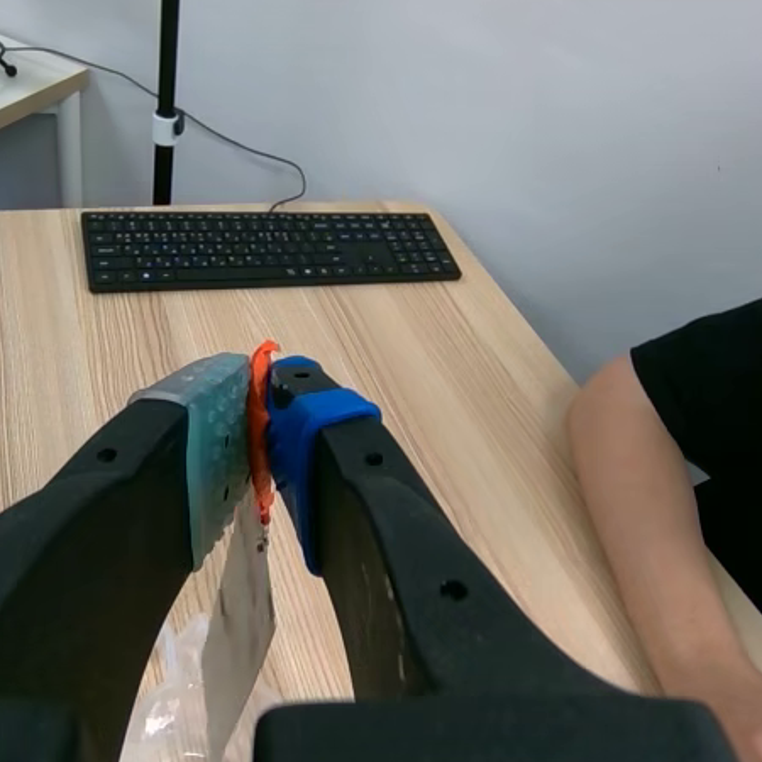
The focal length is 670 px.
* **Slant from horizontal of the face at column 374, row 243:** 2°
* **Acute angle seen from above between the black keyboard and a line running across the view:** 20°
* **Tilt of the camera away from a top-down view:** 46°
